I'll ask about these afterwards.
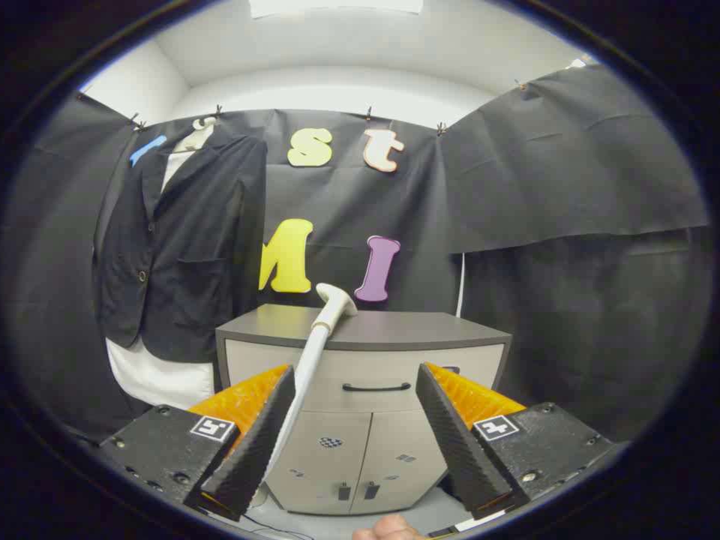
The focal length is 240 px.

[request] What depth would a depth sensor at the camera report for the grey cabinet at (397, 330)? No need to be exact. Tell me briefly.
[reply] Somewhere near 46 cm.
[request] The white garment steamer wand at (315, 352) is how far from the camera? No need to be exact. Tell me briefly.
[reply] About 31 cm.
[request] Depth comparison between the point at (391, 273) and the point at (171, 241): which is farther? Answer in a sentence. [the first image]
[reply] The point at (391, 273) lies farther out.
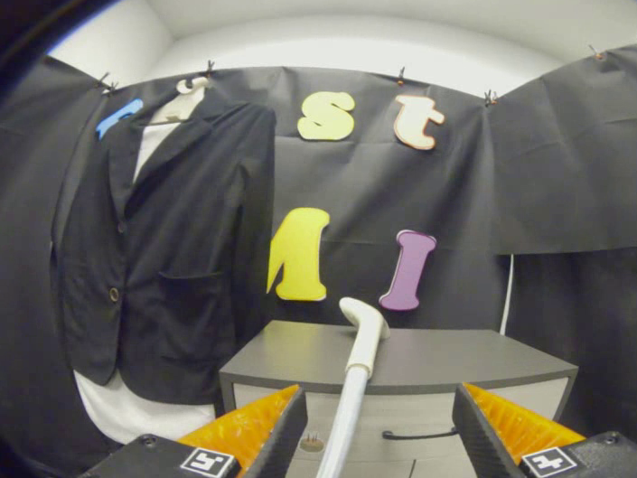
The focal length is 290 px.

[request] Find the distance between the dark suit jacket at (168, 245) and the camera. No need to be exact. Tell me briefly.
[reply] Close to 43 cm.
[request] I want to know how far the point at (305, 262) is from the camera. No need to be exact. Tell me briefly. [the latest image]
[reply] 89 cm from the camera.
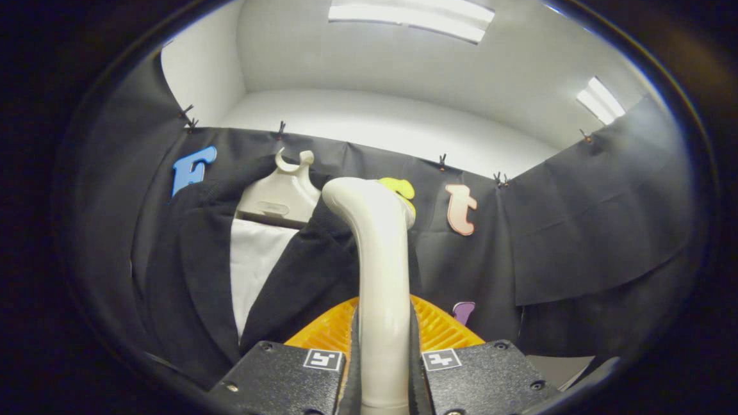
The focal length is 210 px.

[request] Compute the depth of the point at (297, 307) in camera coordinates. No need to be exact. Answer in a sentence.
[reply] It's about 18 cm away.
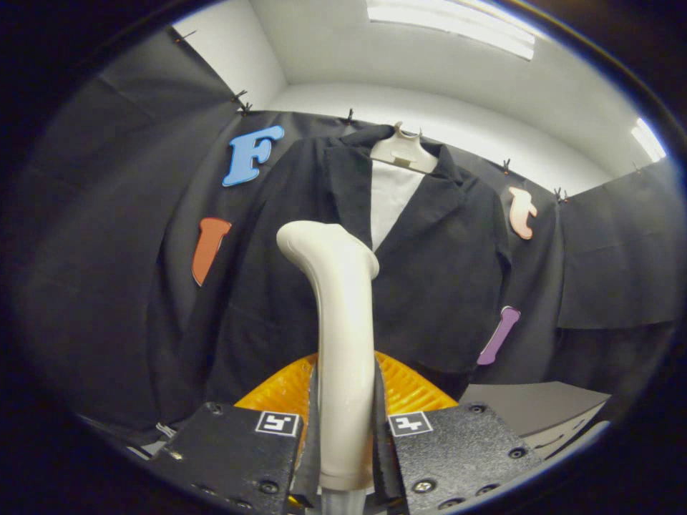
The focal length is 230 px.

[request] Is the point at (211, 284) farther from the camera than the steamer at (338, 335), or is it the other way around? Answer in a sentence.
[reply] The point at (211, 284) lies farther out.
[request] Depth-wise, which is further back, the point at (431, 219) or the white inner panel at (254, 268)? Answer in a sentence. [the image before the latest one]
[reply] The point at (431, 219) is deeper.
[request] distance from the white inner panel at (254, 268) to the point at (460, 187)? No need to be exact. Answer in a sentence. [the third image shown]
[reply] My estimate is 97 cm.
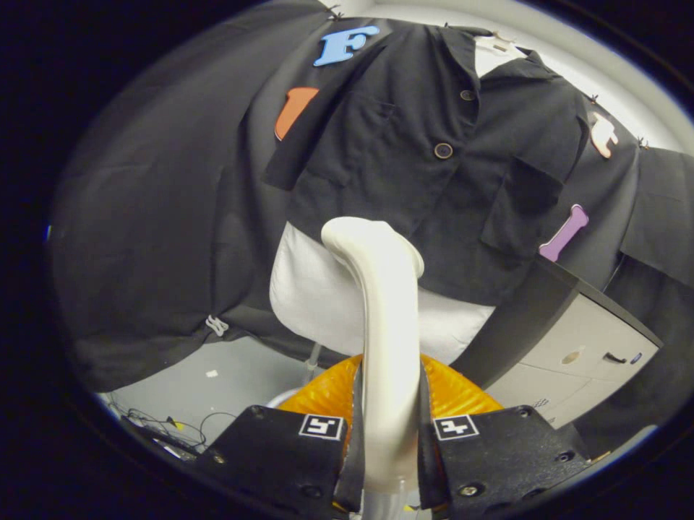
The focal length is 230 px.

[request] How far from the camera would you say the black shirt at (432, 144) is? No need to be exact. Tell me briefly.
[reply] Roughly 25 cm from the viewpoint.
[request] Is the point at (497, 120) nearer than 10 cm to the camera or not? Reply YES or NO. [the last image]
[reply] NO
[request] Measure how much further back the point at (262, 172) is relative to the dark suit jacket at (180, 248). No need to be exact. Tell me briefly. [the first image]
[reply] Just about 11 cm.
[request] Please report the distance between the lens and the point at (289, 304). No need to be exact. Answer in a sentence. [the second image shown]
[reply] The camera is 89 cm from the point at (289, 304).
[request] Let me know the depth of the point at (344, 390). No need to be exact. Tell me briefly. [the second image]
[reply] Roughly 28 cm.
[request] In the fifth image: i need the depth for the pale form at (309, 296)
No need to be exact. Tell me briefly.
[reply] About 33 cm.
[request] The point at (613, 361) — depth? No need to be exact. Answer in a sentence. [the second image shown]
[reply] The camera is 36 cm from the point at (613, 361).
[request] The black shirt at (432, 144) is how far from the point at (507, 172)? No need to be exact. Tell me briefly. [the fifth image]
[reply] 11 cm
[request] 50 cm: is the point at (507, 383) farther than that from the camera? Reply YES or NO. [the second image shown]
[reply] NO
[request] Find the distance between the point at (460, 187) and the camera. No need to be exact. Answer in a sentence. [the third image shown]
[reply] That's 95 cm.
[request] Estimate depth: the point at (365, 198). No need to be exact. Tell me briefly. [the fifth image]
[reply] Estimated at 28 cm.
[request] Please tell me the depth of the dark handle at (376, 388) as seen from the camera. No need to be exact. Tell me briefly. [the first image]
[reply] Somewhere near 36 cm.
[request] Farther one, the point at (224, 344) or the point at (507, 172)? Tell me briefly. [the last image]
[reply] Farther: the point at (224, 344)
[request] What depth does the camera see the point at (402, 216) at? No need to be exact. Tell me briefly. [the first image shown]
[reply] Close to 103 cm.
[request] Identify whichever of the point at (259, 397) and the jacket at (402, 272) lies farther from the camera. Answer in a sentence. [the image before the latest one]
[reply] My answer is the jacket at (402, 272).
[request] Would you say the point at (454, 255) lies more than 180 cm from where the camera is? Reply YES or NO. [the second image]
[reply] NO
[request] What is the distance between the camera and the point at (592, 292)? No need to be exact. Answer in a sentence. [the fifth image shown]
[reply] That's 17 cm.
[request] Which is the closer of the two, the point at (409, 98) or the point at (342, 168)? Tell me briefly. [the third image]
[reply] Should be the point at (342, 168).
